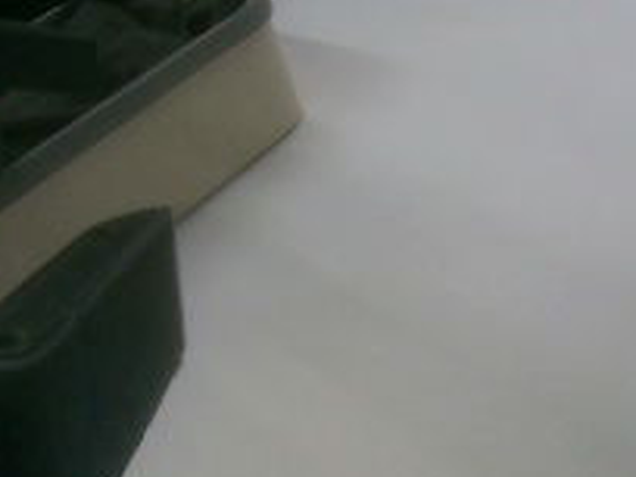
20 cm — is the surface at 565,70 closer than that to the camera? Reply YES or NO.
NO

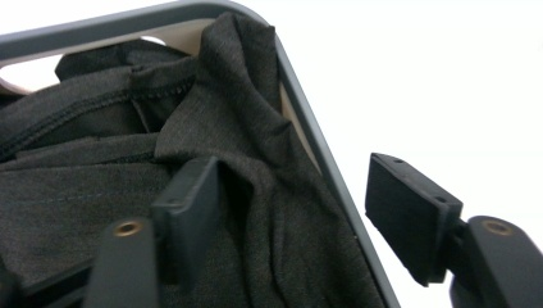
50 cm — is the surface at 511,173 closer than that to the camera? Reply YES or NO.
YES

